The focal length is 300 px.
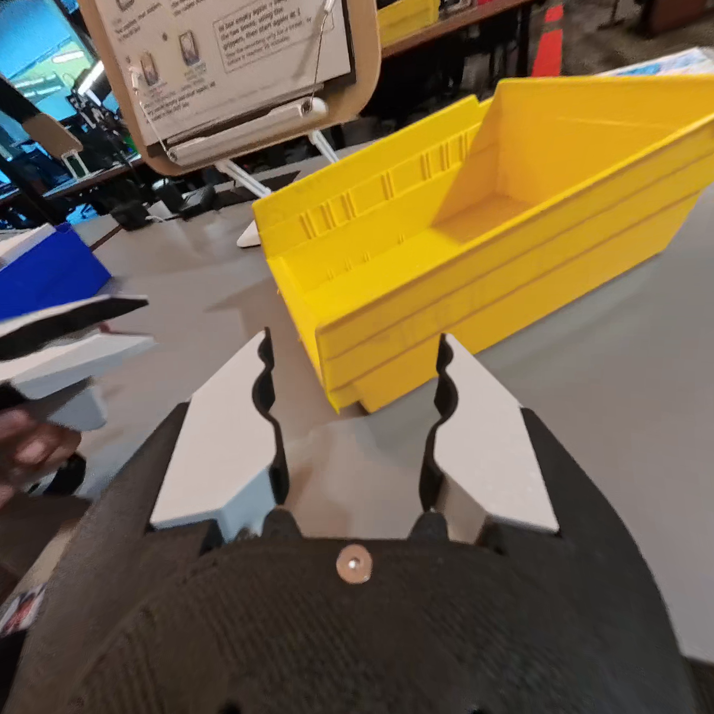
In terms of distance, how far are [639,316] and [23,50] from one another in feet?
26.916

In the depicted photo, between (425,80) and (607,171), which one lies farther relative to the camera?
(425,80)

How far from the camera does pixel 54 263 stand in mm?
485

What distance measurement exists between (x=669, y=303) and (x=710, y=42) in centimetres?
389.5

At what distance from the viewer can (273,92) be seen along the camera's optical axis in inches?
12.56

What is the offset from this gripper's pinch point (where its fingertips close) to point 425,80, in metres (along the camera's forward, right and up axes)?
(1.646, 0.414, 1.648)

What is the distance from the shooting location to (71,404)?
0.180 m

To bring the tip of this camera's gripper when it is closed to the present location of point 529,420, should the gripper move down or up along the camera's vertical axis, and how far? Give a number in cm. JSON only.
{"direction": "down", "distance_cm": 3.2}

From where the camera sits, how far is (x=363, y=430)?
213 millimetres

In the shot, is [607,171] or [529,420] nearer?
[529,420]

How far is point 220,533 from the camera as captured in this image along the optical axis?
61mm

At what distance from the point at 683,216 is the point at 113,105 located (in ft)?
9.896

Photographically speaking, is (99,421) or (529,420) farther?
(99,421)

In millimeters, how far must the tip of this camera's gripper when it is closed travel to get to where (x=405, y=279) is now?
34

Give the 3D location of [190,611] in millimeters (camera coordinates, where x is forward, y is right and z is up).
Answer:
(45, -25, -38)

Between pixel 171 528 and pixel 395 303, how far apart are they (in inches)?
4.82

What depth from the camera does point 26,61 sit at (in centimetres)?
456.6

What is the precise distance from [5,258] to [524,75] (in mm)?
2153

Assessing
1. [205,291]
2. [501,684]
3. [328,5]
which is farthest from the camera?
[205,291]

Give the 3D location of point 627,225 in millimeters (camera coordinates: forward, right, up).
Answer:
(186, 168, 82)

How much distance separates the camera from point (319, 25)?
28.5 cm

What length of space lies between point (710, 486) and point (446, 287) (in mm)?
154

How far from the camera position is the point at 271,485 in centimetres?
7.0

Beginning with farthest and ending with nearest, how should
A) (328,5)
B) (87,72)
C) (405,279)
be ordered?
1. (87,72)
2. (328,5)
3. (405,279)

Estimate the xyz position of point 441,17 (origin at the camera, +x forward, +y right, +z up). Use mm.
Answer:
(1328, 375, 1504)

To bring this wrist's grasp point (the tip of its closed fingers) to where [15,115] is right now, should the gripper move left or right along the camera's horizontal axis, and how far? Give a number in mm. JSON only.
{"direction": "left", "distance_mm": 2180}

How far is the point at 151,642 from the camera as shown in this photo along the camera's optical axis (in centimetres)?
4.2
